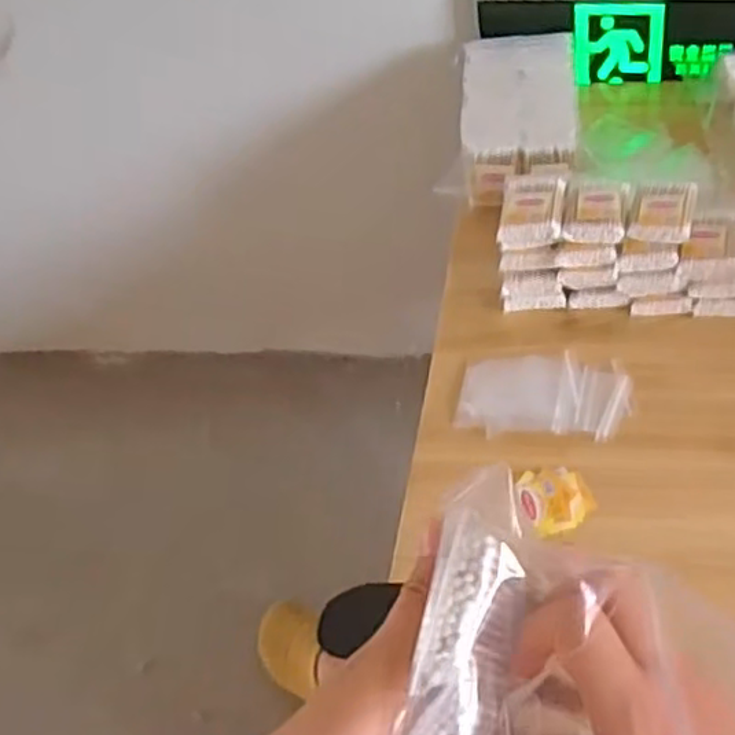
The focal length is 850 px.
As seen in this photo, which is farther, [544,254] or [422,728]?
[544,254]

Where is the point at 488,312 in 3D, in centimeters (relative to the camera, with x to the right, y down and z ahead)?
(12.3, -5.3, 83.6)

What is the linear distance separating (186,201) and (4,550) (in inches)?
26.46

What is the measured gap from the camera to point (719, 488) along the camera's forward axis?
657 mm

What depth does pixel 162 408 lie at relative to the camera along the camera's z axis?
153.2cm

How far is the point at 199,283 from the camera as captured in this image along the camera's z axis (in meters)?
1.73

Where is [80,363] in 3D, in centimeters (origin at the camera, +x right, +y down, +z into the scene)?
(-47.3, 0.1, 164.9)

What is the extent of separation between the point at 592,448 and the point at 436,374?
0.17m

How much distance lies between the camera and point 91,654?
4.486 feet

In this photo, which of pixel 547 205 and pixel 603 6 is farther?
pixel 603 6

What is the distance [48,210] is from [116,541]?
63.8cm

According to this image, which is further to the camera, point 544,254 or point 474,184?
point 474,184

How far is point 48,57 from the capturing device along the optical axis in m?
1.64

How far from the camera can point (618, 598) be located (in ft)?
0.97

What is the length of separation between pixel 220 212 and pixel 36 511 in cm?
60.9

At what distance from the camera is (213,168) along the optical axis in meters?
1.71

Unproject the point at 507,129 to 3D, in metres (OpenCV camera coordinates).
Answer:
(0.150, -0.244, 0.889)

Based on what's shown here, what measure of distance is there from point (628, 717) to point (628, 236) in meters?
0.56

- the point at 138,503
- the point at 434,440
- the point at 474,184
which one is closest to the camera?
the point at 434,440

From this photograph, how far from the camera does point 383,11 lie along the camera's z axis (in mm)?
1602

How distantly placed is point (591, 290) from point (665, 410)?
141 mm

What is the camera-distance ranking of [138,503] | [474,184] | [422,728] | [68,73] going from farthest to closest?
[68,73], [138,503], [474,184], [422,728]

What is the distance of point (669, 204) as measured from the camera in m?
0.76
